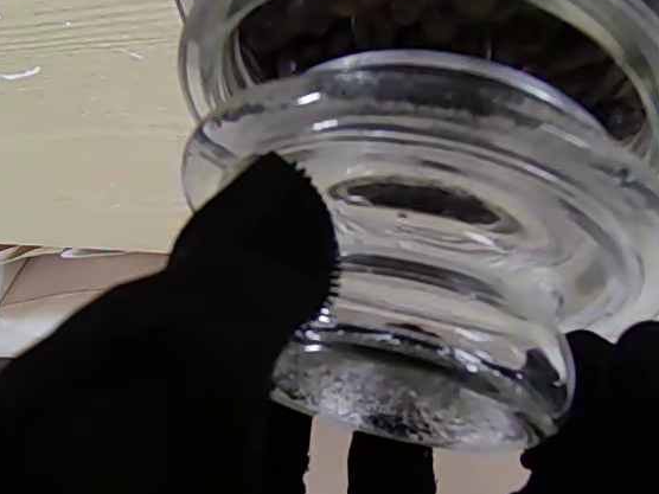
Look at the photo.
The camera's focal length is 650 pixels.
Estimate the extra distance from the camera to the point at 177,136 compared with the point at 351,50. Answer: My estimate is 311 millimetres.
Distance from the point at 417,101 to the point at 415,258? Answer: About 25 millimetres apart.
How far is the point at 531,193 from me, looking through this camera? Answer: Close to 105 millimetres.
